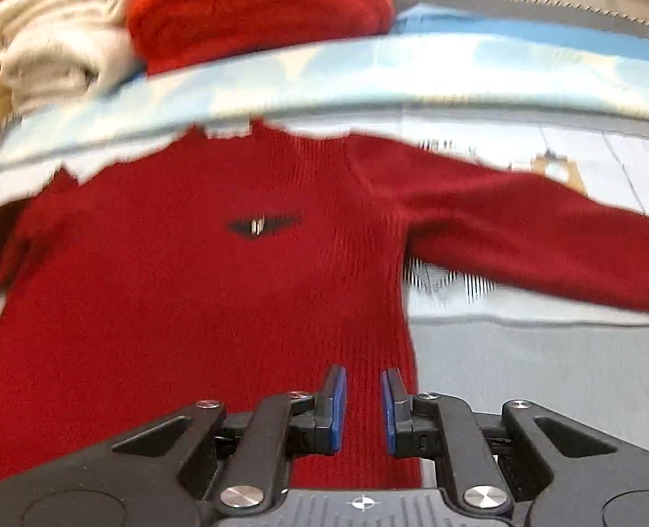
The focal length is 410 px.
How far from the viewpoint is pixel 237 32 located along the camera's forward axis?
0.776 m

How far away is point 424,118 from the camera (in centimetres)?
53.5

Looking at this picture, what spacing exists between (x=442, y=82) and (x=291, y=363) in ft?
1.620

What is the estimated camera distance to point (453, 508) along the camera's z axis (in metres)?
0.053

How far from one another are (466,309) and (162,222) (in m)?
0.347

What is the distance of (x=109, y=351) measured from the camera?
35.1cm

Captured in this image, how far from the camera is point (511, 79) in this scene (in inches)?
22.48

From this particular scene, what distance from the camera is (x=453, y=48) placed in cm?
67.4

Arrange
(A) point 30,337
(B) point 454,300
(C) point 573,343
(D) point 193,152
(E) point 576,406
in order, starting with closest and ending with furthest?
(E) point 576,406 < (C) point 573,343 < (B) point 454,300 < (A) point 30,337 < (D) point 193,152

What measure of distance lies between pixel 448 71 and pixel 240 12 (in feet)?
1.447

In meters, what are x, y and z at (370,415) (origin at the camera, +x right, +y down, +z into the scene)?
(0.030, 0.105, 0.273)

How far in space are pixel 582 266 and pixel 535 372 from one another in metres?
0.126

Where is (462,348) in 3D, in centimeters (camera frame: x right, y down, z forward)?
(10.5, 6.4, 29.9)

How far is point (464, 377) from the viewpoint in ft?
0.928

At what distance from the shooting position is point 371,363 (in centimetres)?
30.0

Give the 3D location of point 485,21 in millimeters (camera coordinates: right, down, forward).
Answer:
(358, -573, 799)

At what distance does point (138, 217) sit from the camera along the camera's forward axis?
475 millimetres

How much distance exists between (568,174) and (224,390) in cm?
42.8

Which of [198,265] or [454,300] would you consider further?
[198,265]

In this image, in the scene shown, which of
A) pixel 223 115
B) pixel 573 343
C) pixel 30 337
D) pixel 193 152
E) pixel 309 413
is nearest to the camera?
pixel 309 413

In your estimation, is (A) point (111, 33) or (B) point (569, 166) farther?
(A) point (111, 33)

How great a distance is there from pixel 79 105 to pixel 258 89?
583 mm

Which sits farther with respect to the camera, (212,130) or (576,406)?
(212,130)
